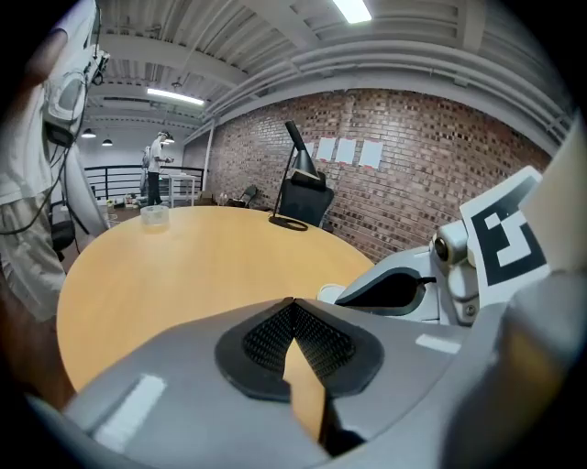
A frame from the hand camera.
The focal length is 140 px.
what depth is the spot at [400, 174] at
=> Looks like 112.9 centimeters.
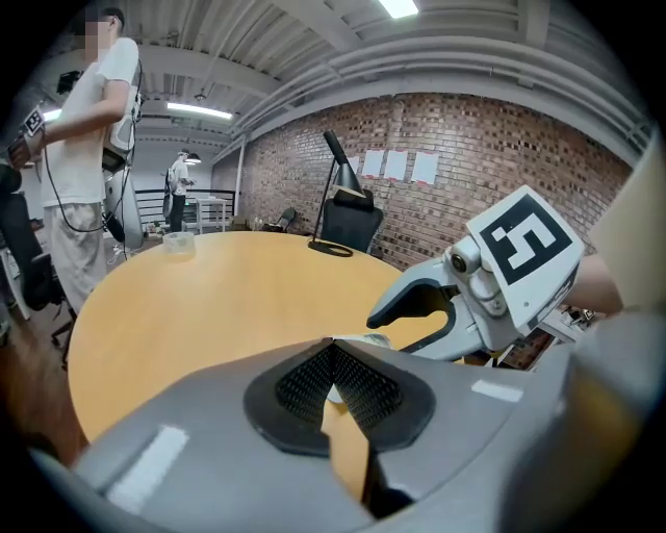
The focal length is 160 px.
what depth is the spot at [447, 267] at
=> Looks like 13.5 centimeters.
